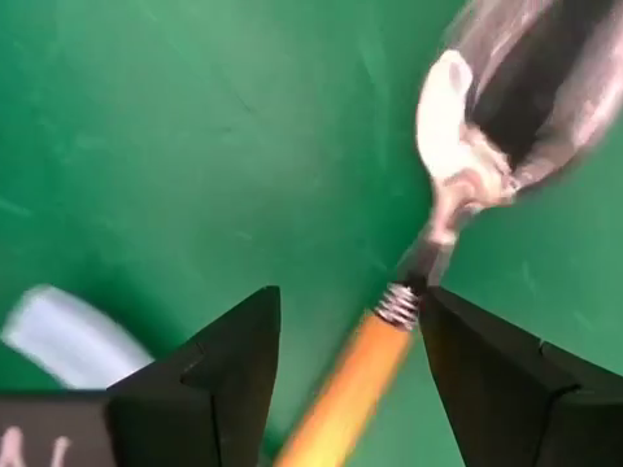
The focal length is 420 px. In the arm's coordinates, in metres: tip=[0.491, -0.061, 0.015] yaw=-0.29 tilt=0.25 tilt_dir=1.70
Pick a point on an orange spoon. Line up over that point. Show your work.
Orange spoon: at (347, 391)
Going straight down, the gripper lands at: (357, 303)
Error right in the picture ~ -0.003 m
Error up in the picture ~ -0.023 m
Picture right, in the arm's axes = (cos(yaw), sin(yaw)) = (cos(-0.29), sin(-0.29)) = (0.958, -0.286)
Picture up, in the arm's axes = (-sin(yaw), cos(yaw)) = (0.286, 0.958)
Move = error right * picture right + error up * picture up = -0.003 * (0.958, -0.286) + (-0.023) * (0.286, 0.958) = (-0.009, -0.021) m
Goal = tip + move = (0.491, -0.061) + (-0.009, -0.021) = (0.482, -0.082) m
Distance to move = sqrt((-0.009)**2 + (-0.021)**2) = 0.023 m
Lined up before moving (within 0.02 m)? 0.023 >= 0.02, so no
